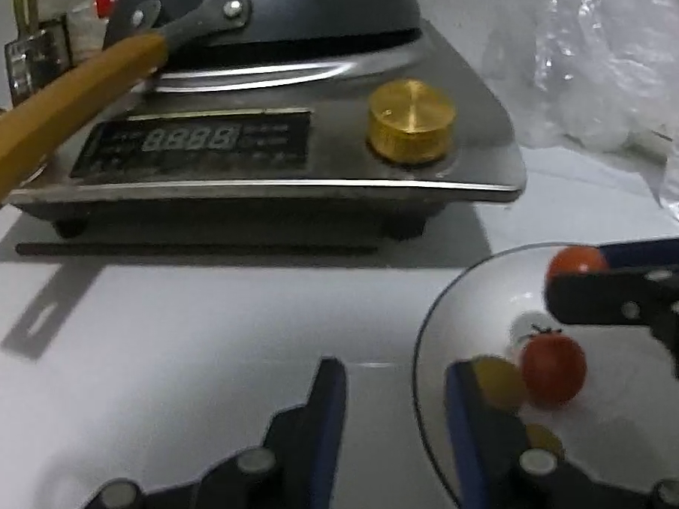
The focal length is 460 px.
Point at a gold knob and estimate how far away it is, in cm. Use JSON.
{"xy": [411, 121], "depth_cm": 18.9}
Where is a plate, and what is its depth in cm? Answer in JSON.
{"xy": [658, 451], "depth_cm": 15.6}
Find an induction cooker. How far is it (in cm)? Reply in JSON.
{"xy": [282, 151], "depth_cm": 20.5}
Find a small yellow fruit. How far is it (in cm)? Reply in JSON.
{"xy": [500, 380], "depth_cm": 15.7}
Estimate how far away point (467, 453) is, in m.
0.086
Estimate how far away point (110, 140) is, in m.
0.206
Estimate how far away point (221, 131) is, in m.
0.212
